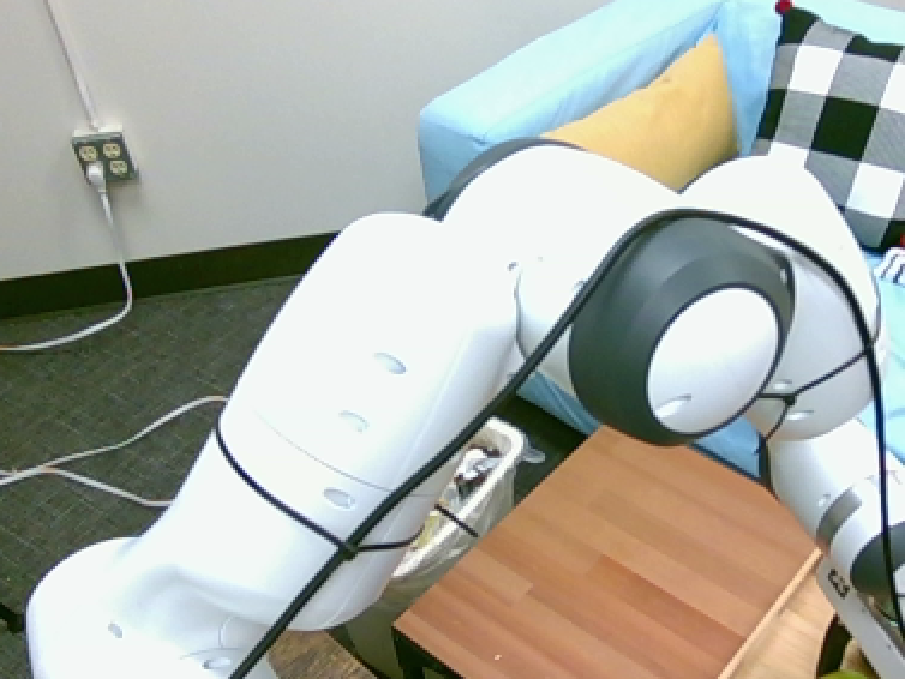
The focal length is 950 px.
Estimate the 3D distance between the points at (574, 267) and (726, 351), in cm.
7.8
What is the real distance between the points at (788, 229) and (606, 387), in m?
0.15
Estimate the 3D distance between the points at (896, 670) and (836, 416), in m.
0.38
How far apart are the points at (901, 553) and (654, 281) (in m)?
0.41
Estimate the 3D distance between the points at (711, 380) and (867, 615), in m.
0.57
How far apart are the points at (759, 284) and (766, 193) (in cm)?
10.3
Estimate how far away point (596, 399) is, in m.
0.42
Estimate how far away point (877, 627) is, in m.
0.88
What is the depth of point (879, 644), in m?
0.87
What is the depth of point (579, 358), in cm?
41.6
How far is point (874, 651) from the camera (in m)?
0.88
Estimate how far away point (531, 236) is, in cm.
44.8
